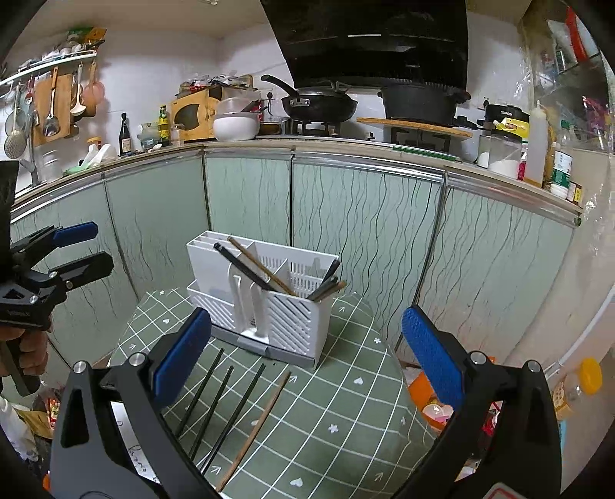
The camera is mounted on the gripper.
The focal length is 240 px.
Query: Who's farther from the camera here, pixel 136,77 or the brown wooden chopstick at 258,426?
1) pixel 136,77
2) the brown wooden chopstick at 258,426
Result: 1
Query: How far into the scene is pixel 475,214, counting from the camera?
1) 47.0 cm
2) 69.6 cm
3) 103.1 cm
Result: 1
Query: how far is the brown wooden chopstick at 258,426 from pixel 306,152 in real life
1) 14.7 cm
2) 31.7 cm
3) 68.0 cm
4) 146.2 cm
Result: 3
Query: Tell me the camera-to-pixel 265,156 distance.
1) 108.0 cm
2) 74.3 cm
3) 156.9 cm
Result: 2
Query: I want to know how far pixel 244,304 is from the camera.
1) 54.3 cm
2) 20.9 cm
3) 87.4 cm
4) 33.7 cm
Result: 4
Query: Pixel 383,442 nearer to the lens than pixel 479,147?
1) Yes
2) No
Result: 1
